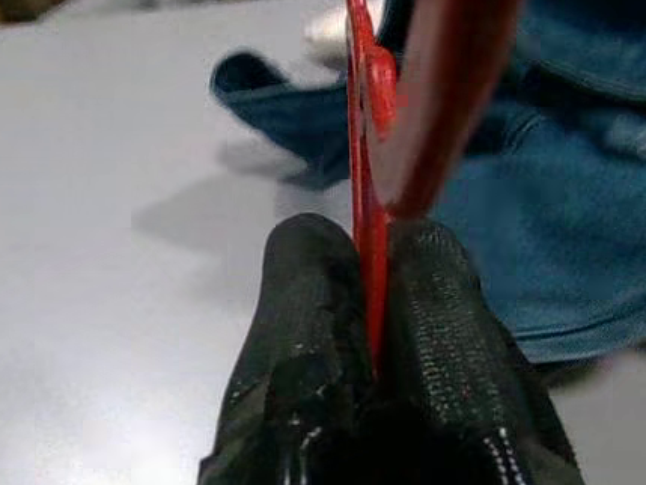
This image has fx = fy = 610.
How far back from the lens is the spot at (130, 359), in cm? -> Roughly 24.5 centimeters.
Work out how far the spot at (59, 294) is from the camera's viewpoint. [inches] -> About 11.2 inches from the camera.
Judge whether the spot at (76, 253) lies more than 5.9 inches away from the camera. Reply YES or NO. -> YES
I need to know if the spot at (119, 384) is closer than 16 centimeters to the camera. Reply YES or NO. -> NO
